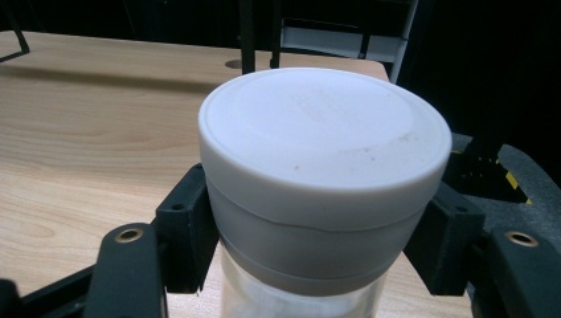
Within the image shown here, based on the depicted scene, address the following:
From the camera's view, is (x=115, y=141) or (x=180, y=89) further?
(x=180, y=89)

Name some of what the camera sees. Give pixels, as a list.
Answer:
- jar [318, 199]
- white lid [323, 130]

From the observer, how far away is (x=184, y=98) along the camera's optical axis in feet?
0.985

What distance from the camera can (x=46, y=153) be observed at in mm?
211

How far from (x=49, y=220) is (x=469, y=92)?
122.5cm

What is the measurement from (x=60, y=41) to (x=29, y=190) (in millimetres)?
429

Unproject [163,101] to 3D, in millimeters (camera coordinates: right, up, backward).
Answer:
(-119, 60, -294)

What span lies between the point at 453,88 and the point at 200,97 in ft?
3.460

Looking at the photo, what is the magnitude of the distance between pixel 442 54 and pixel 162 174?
3.697ft

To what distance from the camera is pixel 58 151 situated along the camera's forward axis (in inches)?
8.42

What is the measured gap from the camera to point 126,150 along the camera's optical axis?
0.715 feet

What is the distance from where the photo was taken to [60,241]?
148 mm

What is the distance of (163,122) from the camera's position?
0.841ft

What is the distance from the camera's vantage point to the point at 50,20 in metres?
1.339

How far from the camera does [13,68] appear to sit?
360 mm

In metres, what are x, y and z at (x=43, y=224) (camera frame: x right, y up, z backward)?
(-0.130, -0.036, -0.157)

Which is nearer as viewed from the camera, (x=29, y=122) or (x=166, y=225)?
(x=166, y=225)

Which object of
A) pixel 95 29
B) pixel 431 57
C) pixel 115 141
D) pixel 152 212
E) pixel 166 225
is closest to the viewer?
pixel 166 225
